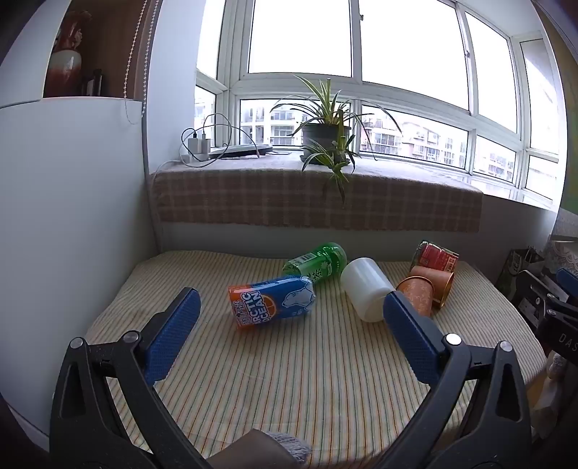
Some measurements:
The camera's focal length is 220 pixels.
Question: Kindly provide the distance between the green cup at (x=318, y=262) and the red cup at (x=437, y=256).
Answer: 25.4 cm

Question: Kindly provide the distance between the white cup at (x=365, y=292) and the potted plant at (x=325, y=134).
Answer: 43.1 cm

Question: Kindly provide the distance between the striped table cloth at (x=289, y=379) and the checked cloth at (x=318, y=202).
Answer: 37.4 cm

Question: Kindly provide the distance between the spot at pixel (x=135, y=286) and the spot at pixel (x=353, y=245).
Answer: 51.2 cm

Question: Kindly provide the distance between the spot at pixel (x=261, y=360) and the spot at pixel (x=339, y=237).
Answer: 35.5 cm

